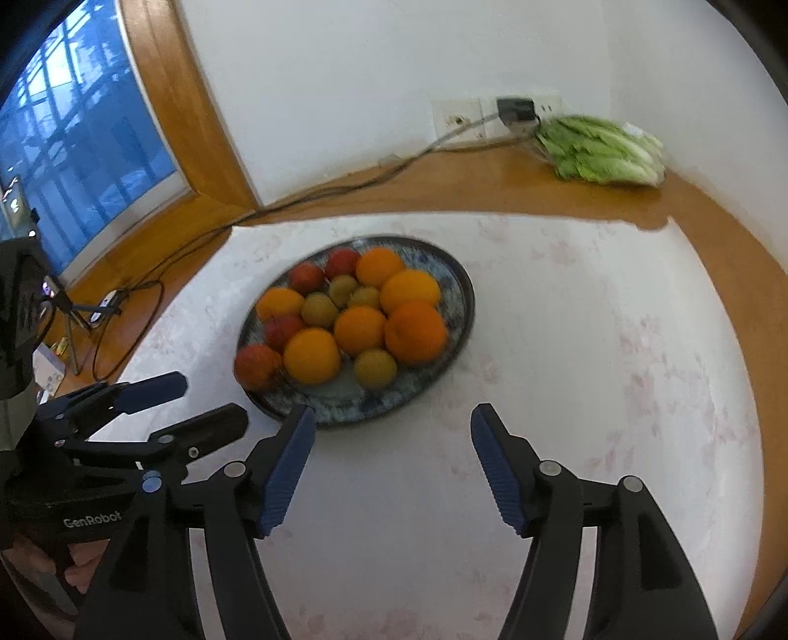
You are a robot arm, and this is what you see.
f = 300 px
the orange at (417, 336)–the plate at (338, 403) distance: 6 cm
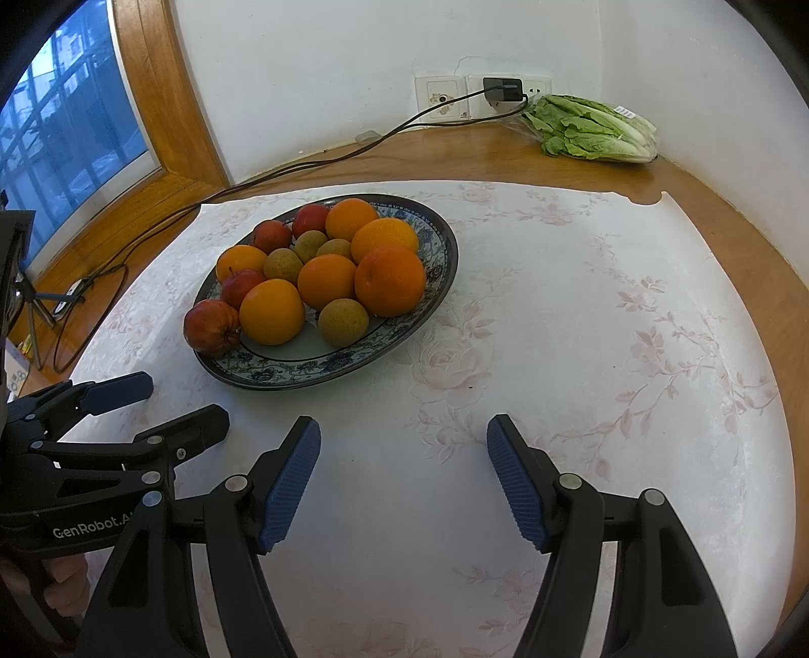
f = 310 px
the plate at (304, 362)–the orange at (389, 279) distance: 6 cm
